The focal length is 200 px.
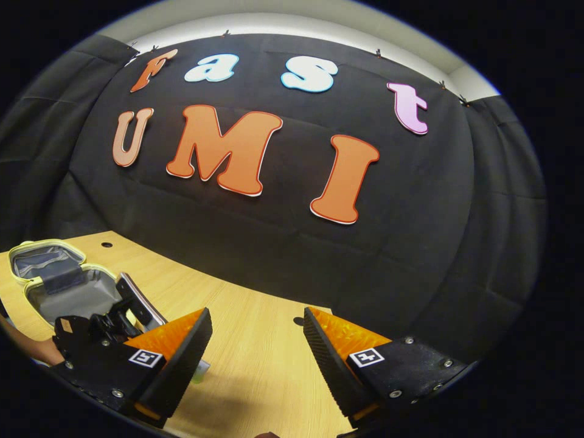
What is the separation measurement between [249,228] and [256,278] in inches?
8.75

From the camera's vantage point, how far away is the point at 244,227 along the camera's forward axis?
62.6cm

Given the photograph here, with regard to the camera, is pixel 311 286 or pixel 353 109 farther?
pixel 311 286

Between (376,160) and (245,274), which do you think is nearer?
(376,160)

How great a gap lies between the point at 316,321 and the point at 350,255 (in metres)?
0.55

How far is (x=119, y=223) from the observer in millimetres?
644

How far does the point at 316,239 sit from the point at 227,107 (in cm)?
58.9

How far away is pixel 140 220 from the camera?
63.5 cm

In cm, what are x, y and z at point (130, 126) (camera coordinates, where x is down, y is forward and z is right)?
(-48.8, 54.2, -68.3)

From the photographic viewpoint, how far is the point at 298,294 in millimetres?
687

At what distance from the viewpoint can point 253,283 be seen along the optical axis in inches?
26.99

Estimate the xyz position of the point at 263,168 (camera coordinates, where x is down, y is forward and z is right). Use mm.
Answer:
(-176, 579, -85)

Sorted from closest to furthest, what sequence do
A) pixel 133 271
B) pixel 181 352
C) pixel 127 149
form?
1. pixel 181 352
2. pixel 133 271
3. pixel 127 149

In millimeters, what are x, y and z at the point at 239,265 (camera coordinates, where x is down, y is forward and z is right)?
(191, 667, -186)

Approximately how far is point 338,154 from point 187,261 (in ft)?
2.32

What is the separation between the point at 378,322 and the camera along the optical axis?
0.70 m

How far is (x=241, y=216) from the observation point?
0.62 m

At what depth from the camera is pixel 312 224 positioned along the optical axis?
0.62m

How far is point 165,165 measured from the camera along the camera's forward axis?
1.890ft

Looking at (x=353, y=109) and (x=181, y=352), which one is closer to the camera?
(x=181, y=352)

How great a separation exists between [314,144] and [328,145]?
4.4 cm

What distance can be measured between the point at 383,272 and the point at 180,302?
707 mm

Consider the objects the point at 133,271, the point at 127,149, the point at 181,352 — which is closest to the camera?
the point at 181,352
